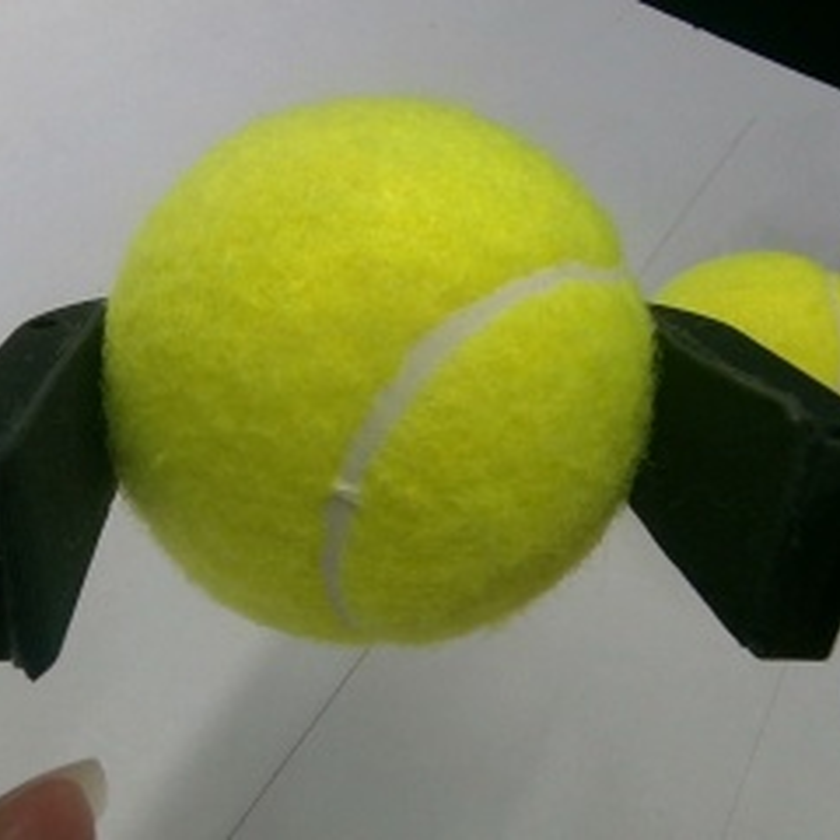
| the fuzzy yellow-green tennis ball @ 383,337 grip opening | 2.6 in. |
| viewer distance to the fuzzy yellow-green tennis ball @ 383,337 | 3.0 in. |
